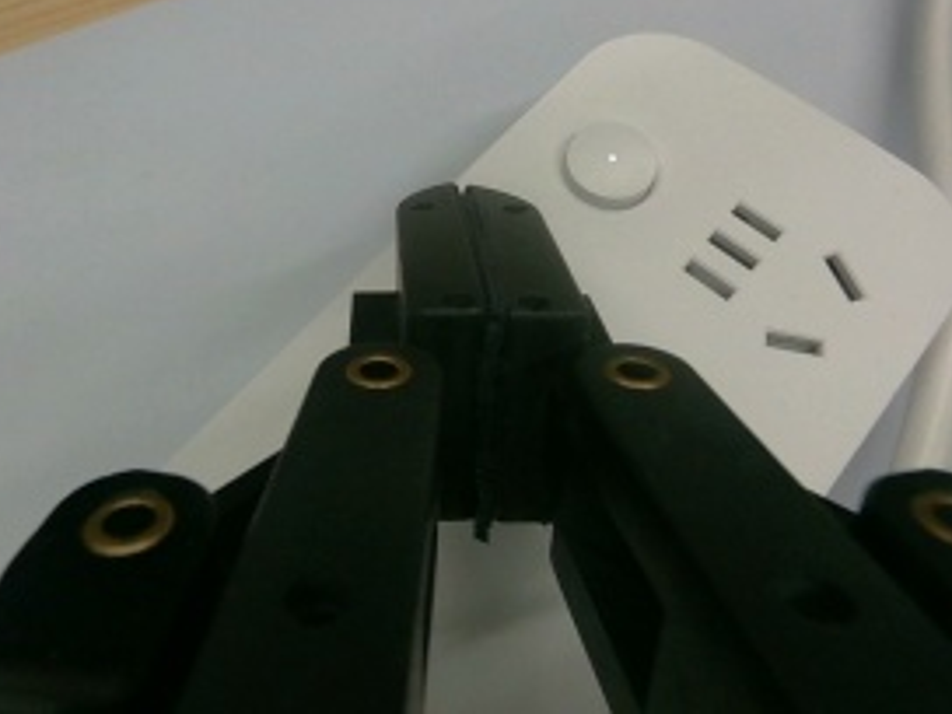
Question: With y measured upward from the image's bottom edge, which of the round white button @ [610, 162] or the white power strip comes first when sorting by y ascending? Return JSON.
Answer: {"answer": "the white power strip"}

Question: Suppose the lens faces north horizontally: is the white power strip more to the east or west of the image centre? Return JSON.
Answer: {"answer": "east"}

